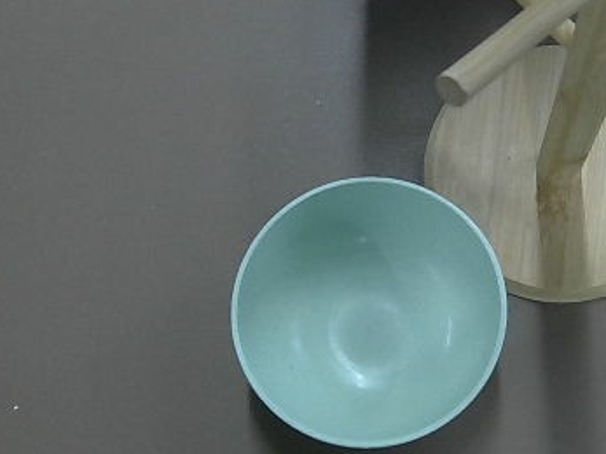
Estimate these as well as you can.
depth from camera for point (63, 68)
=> Its depth is about 52.3 centimetres.
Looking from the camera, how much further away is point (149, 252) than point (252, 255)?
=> Around 7.2 centimetres deeper.
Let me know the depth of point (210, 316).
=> Maybe 46.1 centimetres.
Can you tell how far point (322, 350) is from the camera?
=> That's 43.1 centimetres.
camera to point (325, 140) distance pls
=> Around 48.1 centimetres.
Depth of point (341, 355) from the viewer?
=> Its depth is about 43.2 centimetres.
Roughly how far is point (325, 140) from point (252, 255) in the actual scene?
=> Close to 10.6 centimetres.
